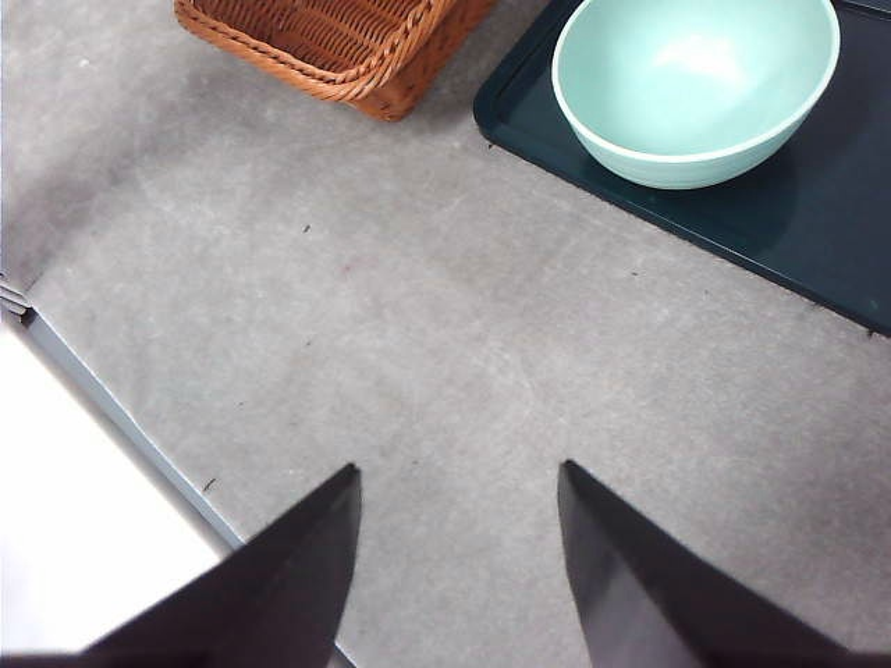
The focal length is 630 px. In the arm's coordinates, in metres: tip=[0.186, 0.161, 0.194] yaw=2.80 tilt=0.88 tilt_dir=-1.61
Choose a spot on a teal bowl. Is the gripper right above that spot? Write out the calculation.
Teal bowl: at (682, 93)
Going straight down, the gripper lands at: (589, 568)
Gap right in the picture ≈ 0.073 m
Gap up in the picture ≈ 0.235 m
Picture right, in the arm's axes = (cos(yaw), sin(yaw)) = (cos(2.80), sin(2.80)) = (-0.942, 0.335)
Picture up, in the arm's axes = (-sin(yaw), cos(yaw)) = (-0.335, -0.942)
Move = gap right × picture right + gap up × picture up = 0.073 × (-0.942, 0.335) + 0.235 × (-0.335, -0.942) = (-0.147, -0.197) m
Goal = tip + move = (0.186, 0.161) + (-0.147, -0.197) = (0.039, -0.036) m
Distance to move = √((-0.147)² + (-0.197)²) = 0.246 m
Lined up (within 0.02 m)? 0.246 ≥ 0.02, so no
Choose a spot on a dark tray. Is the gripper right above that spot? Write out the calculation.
Dark tray: at (802, 221)
Going straight down, the gripper lands at: (589, 568)
Gap right in the picture ≈ 0.113 m
Gap up in the picture ≈ 0.148 m
Picture right, in the arm's axes = (cos(yaw), sin(yaw)) = (cos(2.80), sin(2.80)) = (-0.942, 0.335)
Picture up, in the arm's axes = (-sin(yaw), cos(yaw)) = (-0.335, -0.942)
Move = gap right × picture right + gap up × picture up = 0.113 × (-0.942, 0.335) + 0.148 × (-0.335, -0.942) = (-0.156, -0.102) m
Goal = tip + move = (0.186, 0.161) + (-0.156, -0.102) = (0.030, 0.059) m
Distance to move = √((-0.156)² + (-0.102)²) = 0.186 m
Lined up (within 0.02 m)? 0.186 ≥ 0.02, so no
